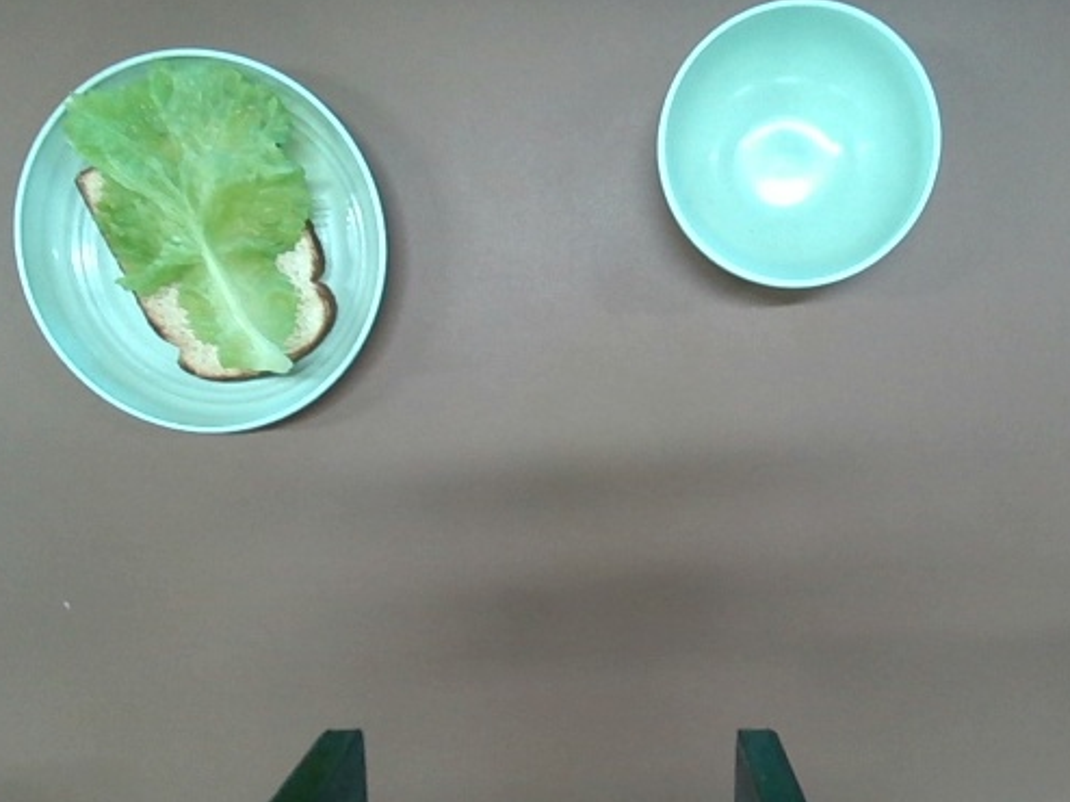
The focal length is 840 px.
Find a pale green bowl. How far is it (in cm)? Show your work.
Position in the image: (800, 144)
Edges: (665, 98), (932, 187)
Size in pixels = √((932 - 665)² + (187 - 98)²) = 281 px
Real size ≈ 13.6 cm
Distance from the camera = focal length × real size / size in pixels = 840 × 13.6 / 281 = 40.7 cm
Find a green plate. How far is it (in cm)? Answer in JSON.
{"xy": [360, 243], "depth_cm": 45.7}
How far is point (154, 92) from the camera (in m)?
0.423
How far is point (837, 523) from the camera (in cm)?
47.9
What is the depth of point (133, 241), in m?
0.441
